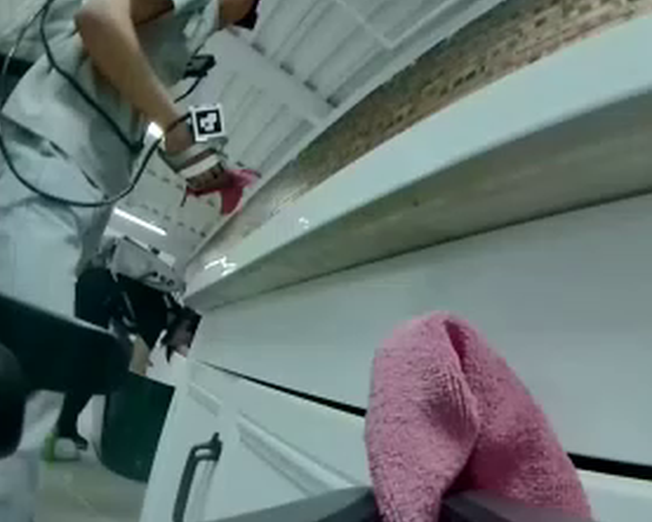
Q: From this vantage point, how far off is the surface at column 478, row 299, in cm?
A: 14 cm
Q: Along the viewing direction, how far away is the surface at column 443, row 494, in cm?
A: 9 cm
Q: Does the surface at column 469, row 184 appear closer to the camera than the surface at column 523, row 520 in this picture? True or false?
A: False
